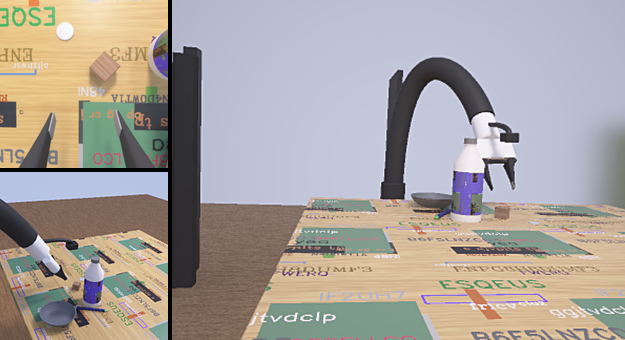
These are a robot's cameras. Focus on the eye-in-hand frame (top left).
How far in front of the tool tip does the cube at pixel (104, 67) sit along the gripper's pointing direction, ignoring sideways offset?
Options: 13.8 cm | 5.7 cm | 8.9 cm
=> 5.7 cm
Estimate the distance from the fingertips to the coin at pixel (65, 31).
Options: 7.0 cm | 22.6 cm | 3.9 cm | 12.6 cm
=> 12.6 cm
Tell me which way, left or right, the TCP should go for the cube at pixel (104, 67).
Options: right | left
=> right
